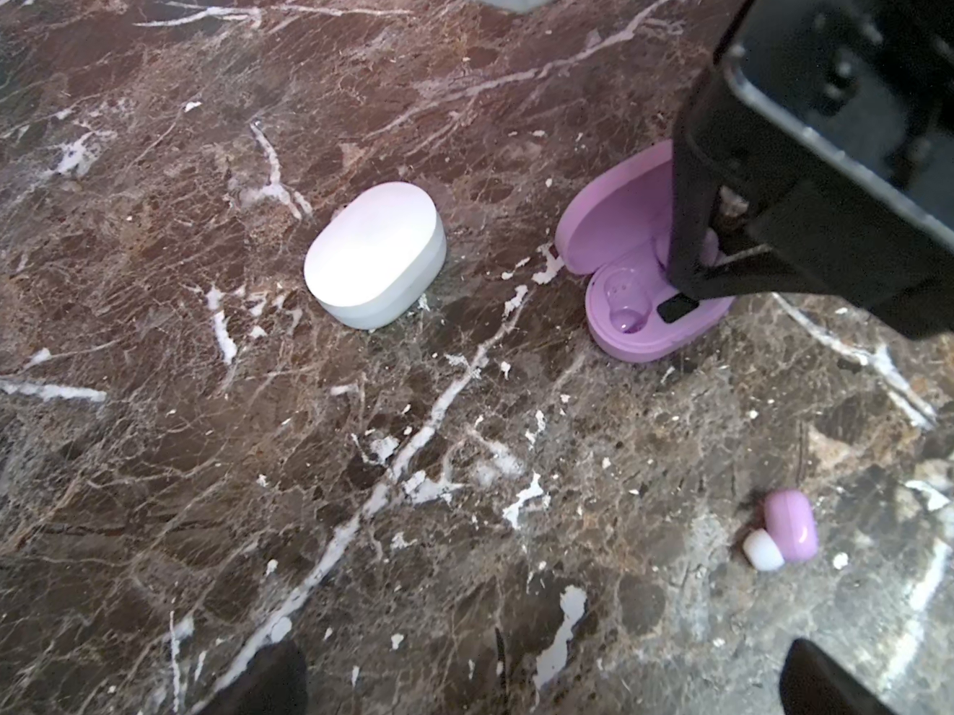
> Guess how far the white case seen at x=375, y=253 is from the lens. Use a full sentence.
Measured from the camera, the white case seen at x=375, y=253 is 19.0 cm away.
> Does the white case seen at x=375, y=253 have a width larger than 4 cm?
yes
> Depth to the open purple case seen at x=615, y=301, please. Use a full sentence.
From the lens, the open purple case seen at x=615, y=301 is about 18.5 cm away.
